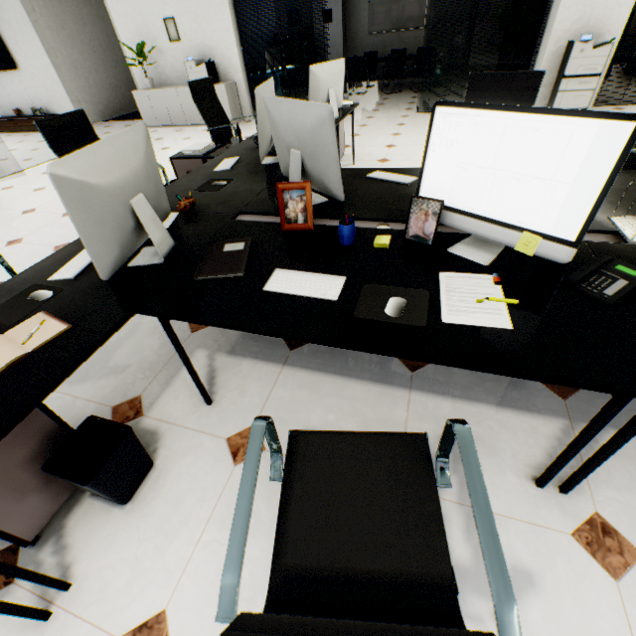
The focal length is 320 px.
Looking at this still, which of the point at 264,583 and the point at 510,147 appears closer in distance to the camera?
the point at 510,147

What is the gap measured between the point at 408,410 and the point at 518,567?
70 centimetres

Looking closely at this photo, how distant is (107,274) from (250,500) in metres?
1.06

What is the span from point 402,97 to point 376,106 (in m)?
1.20

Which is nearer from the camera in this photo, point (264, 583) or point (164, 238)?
point (264, 583)

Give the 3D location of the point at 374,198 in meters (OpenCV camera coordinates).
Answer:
(0.33, -0.70, 1.86)

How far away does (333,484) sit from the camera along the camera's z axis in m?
0.99

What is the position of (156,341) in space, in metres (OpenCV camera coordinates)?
(-1.12, 0.16, 2.21)

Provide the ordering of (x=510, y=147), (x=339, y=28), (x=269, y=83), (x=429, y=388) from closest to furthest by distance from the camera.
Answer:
(x=510, y=147) → (x=429, y=388) → (x=269, y=83) → (x=339, y=28)

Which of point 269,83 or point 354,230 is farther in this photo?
point 269,83

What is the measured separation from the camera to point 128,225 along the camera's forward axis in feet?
4.38

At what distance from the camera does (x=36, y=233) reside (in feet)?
12.5

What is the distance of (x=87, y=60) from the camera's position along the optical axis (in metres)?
9.16

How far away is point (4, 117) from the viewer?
966cm

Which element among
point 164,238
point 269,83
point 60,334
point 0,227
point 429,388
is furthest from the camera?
point 0,227

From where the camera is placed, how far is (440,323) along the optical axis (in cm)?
105

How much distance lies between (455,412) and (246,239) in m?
1.36

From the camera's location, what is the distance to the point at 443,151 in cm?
127

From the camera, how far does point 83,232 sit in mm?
1143

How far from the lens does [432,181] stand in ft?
4.44

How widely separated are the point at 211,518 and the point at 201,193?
6.30ft

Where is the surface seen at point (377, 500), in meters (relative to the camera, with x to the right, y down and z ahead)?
(0.18, 0.54, 0.94)

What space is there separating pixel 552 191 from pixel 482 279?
1.14 ft
